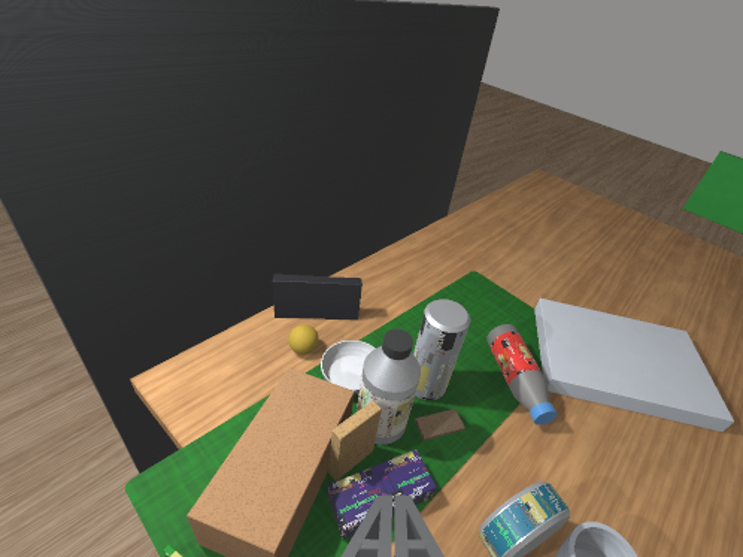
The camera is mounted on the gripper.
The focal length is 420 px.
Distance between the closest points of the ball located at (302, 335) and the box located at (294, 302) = 0.04 meters
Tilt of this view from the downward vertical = 51°
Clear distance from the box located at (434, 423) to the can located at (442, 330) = 0.02 meters
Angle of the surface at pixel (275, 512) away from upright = 90°
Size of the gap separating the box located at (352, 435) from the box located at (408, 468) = 0.01 meters
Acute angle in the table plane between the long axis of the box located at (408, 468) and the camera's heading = 62°
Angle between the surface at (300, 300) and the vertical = 0°
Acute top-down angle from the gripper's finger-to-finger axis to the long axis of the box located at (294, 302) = 6°
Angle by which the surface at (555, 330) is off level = 0°
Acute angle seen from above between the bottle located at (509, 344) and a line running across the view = 81°
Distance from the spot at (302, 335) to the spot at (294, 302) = 0.07 meters
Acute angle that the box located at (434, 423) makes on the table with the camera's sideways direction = 17°
